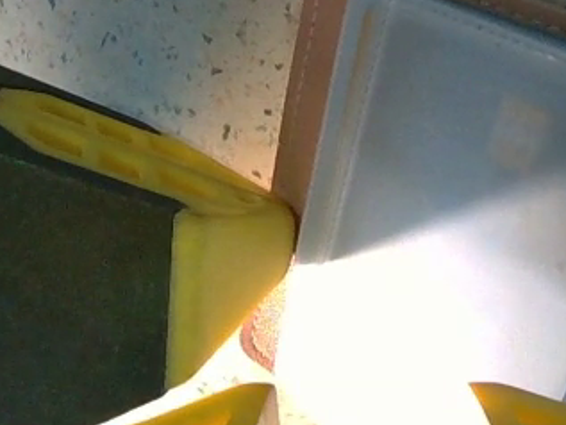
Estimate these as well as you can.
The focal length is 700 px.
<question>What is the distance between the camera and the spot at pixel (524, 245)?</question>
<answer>Approximately 10.9 centimeters</answer>
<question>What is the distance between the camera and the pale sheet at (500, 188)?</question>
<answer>Approximately 10.9 centimeters</answer>
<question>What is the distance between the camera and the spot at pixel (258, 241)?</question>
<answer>Approximately 13.6 centimeters</answer>
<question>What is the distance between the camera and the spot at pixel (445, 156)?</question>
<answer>Approximately 11.4 centimeters</answer>
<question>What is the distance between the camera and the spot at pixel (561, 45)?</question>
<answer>Approximately 9.7 centimeters</answer>
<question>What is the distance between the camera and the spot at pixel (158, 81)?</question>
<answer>Approximately 17.8 centimeters</answer>
